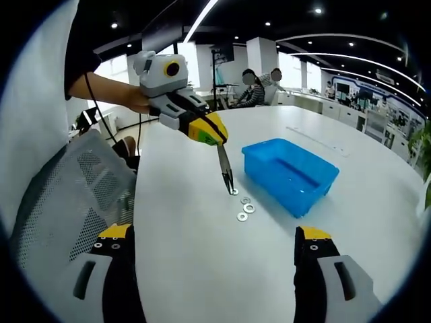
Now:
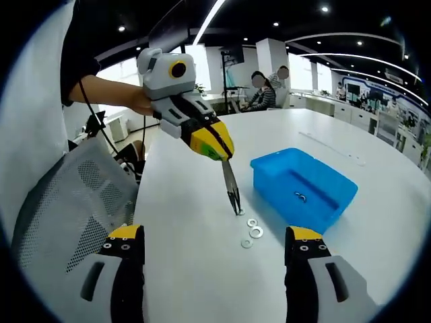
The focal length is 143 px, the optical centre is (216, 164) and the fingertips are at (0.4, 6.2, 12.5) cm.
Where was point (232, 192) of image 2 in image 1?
[226, 173]
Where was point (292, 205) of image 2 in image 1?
[281, 186]
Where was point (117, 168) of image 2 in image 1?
[116, 158]
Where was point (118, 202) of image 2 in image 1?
[116, 190]
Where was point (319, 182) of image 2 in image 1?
[304, 168]
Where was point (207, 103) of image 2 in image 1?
[200, 97]
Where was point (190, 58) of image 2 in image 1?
[183, 58]
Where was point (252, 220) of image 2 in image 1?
[245, 198]
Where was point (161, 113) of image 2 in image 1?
[160, 108]
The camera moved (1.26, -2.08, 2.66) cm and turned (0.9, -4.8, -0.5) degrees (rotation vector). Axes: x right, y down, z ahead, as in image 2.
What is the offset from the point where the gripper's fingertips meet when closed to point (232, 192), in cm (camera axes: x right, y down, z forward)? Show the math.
In image 1: (226, 173)
Lens distortion: small
With the camera's turn undone = (226, 173) rotated by (-0.9, 4.8, 0.5) degrees = (238, 175)
Parallax in y = 175 - 192 = -17 px
Pixels from centre = 175 - 164 = 11 px
Depth = (focal length * move down - pixels from centre * move ahead) / parallax = (143 * (-2.08) - 11 * 2.66) / (-17) = (-297.44 - 29.26) / (-17) = -326.7 / (-17) = 19.2 cm
Right of the camera = (x - centre x) * depth / focal length = (232 - 216) * 19.2 / 143 = 2.1 cm
Down from the camera = (y - centre y) * depth / focal length = (192 - 164) * 19.2 / 143 = 3.8 cm
From the fingertips = (right, down, depth) - fingertips = (2.1, 3.8, 19.2) - (0.4, 6.2, 12.5) = (1.7, -2.4, 6.7) cm
Is that point where the fingertips would close? no
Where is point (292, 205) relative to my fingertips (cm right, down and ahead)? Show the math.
In image 1: (281, 186)
Lens distortion: too large to triangulate
Depth: about 16.4 cm
Right of the camera: about 10.2 cm
Down from the camera: about 5.5 cm
From the fingertips = (right, down, depth) - fingertips = (10.2, 5.5, 16.4) - (0.4, 6.2, 12.5) = (9.8, -0.7, 3.9) cm
Is that point where the fingertips would close? no
